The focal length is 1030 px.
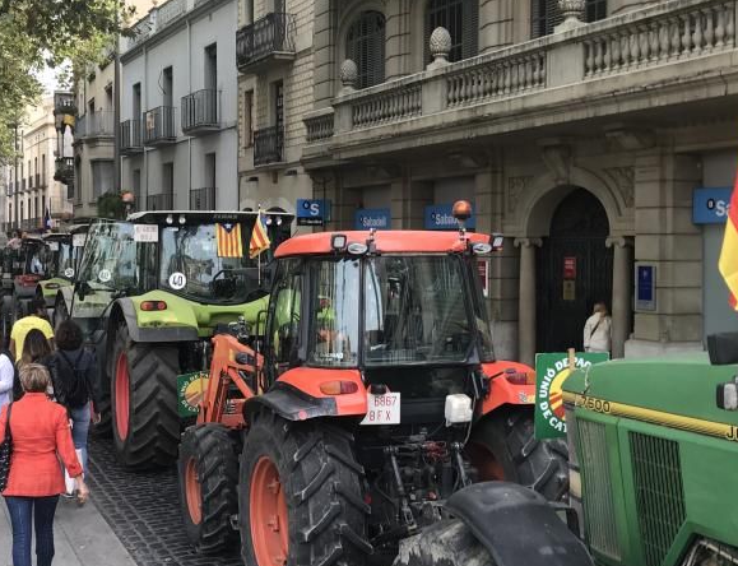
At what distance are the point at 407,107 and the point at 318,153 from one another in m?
4.43

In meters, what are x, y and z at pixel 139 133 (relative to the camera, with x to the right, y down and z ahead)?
(-8.32, -5.43, 37.58)

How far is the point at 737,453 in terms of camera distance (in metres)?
3.23

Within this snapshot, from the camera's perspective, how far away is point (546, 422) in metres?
5.98

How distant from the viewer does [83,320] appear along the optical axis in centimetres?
1279

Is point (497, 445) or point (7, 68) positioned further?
point (7, 68)

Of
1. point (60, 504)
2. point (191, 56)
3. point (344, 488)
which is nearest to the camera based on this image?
point (344, 488)

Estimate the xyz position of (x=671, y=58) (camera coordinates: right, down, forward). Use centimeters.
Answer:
(361, -269, 1224)

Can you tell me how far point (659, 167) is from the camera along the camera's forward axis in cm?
1369

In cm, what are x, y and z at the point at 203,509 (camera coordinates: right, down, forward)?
(-117, 160, 728)

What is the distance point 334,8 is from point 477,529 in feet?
66.7

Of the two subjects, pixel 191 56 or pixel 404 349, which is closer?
pixel 404 349

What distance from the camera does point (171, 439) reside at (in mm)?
10040

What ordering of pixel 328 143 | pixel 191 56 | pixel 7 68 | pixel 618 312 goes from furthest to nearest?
pixel 191 56 → pixel 7 68 → pixel 328 143 → pixel 618 312

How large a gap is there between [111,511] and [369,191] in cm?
1378

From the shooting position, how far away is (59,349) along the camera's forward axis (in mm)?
9423

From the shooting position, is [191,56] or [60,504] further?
[191,56]

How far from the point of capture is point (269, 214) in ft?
38.1

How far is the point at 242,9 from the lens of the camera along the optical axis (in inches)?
1101

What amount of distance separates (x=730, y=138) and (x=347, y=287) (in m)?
8.05

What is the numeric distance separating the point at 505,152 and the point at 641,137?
3.57 meters

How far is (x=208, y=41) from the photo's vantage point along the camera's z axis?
3126 centimetres

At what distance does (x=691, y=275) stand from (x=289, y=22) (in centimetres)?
1414
